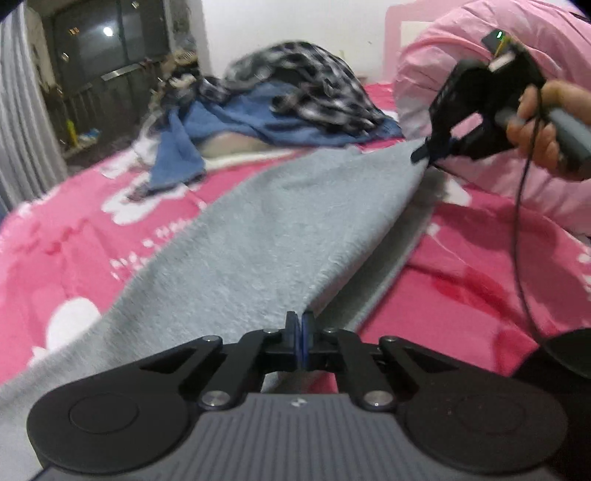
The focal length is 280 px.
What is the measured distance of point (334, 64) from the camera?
553 mm

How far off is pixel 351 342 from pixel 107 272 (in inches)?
12.69

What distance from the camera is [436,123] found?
20.3 centimetres

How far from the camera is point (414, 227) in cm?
27.8

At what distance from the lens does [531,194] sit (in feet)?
0.911

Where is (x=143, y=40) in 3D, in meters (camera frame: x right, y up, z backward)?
(-1.785, 2.448, -2.070)

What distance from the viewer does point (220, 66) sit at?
4.824 feet

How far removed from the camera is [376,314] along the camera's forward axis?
0.212 meters

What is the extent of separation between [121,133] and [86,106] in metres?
0.610

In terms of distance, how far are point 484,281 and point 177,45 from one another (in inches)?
133.79

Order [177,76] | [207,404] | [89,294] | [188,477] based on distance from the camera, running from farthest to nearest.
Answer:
[177,76]
[89,294]
[207,404]
[188,477]

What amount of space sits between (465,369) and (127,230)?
1.390 feet

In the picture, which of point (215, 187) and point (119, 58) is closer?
point (215, 187)

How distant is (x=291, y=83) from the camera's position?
1.671 feet

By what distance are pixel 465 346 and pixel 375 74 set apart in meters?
1.707

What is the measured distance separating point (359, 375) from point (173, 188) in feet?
1.500

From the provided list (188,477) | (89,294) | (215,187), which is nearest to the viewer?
(188,477)

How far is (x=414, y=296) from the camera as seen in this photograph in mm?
221

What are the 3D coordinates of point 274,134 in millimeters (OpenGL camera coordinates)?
(-42, 217, -473)

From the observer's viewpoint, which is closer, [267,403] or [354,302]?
[267,403]

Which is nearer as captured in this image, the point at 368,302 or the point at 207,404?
the point at 207,404

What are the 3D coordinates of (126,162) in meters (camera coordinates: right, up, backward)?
(-0.471, 0.247, -0.621)

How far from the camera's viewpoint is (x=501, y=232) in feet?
0.864
